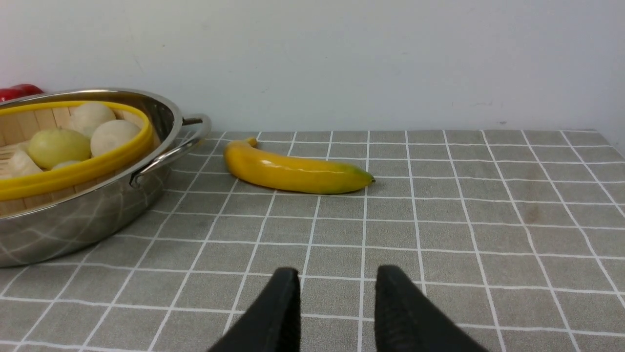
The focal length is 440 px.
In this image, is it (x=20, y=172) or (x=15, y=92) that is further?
(x=15, y=92)

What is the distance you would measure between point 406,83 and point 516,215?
0.227m

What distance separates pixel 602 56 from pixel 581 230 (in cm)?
25.7

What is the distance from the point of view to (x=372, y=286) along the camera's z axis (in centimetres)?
34.1

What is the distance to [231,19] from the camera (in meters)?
0.533

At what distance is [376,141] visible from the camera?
56.8 centimetres

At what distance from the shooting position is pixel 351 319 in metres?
0.315

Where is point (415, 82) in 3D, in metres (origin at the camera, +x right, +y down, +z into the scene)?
(0.118, -0.128, 0.560)

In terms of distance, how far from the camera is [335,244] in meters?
0.389

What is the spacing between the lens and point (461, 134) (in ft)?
1.888

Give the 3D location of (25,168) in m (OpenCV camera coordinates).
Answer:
(-0.268, -0.014, 0.402)

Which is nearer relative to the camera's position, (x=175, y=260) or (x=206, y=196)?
(x=175, y=260)

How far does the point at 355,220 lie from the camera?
417mm

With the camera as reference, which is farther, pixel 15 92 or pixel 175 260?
pixel 15 92

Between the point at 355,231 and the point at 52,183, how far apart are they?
0.255 meters

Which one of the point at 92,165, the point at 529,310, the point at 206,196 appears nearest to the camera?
the point at 529,310

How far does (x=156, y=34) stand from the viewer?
550 millimetres

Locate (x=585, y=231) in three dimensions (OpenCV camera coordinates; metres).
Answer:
(0.231, 0.042, 0.390)

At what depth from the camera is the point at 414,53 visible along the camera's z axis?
540 millimetres

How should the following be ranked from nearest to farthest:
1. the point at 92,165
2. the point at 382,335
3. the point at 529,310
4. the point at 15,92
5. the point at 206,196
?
the point at 382,335 → the point at 529,310 → the point at 92,165 → the point at 206,196 → the point at 15,92

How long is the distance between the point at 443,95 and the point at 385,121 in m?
0.079

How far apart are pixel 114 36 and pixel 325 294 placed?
0.434m

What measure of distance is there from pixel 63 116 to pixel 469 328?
48.0 cm
